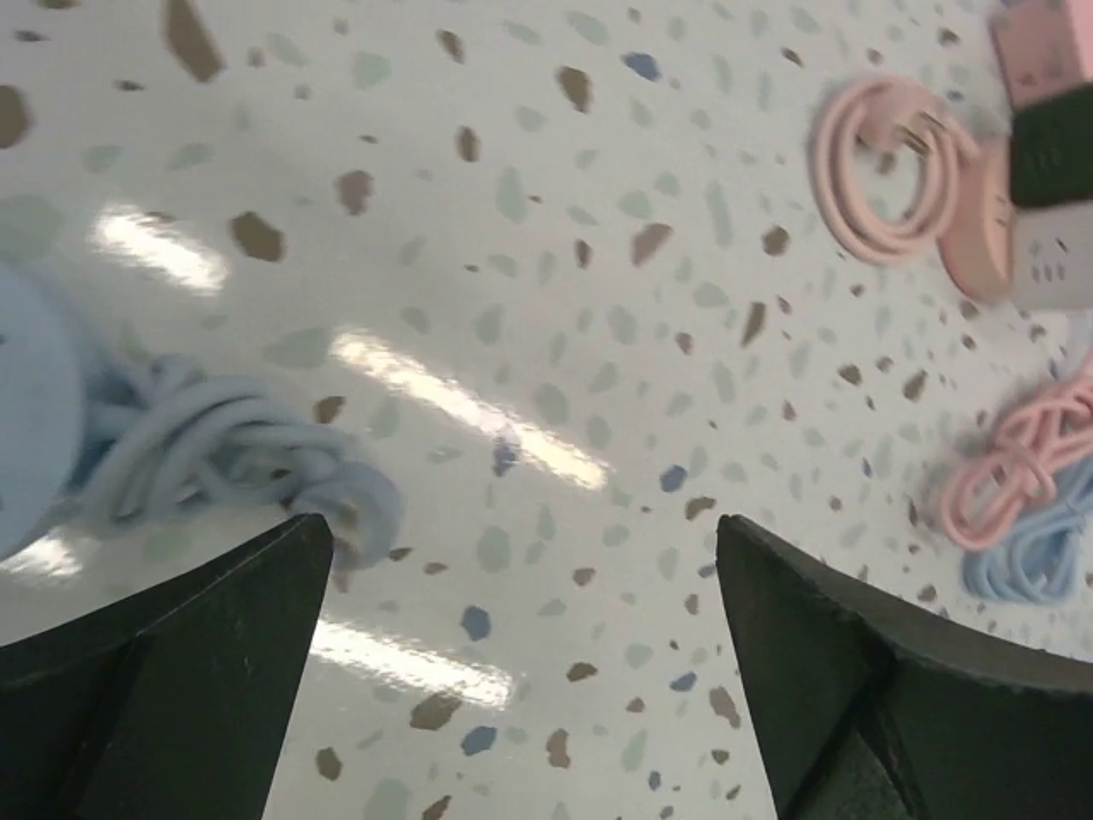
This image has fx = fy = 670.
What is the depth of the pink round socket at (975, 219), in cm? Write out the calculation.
Actual span ≈ 8.2 cm
Edges: (974, 297), (977, 159)
Span in the image = √((977 - 974)² + (297 - 159)²) = 138 px
Depth = focal length × actual span / span in the image = 670 × 8.2 / 138 = 39.8 cm
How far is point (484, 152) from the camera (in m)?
0.268
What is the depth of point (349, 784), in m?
0.257
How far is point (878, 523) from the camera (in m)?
0.395
